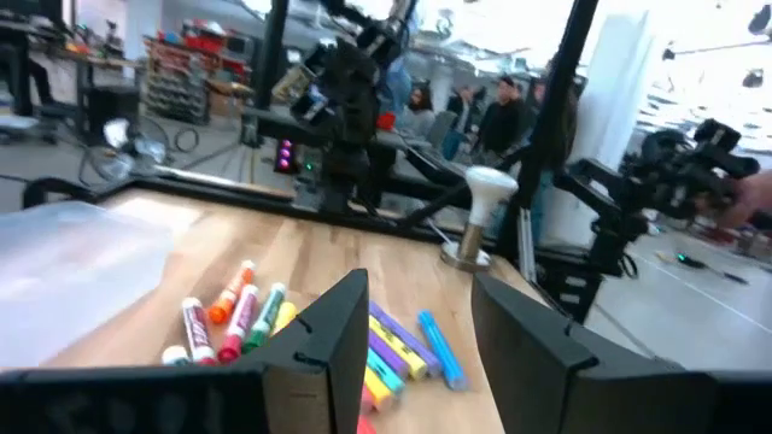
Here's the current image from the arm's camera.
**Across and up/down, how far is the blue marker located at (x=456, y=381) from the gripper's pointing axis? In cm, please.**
right by 4.4, down by 17.7

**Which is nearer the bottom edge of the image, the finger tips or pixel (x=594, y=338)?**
pixel (x=594, y=338)

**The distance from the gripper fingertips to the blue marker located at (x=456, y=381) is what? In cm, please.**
24.1

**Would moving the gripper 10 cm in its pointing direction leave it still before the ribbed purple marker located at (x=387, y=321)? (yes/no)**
yes

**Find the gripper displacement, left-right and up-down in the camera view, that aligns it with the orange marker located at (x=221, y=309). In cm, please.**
left by 15.1, down by 12.5

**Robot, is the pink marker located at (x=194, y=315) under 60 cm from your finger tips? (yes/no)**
yes

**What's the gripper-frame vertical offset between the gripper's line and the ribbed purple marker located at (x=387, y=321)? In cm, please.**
down by 15.7

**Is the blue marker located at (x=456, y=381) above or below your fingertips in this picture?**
below

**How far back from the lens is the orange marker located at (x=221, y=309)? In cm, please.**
32.5

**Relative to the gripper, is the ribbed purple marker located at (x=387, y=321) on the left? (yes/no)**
yes

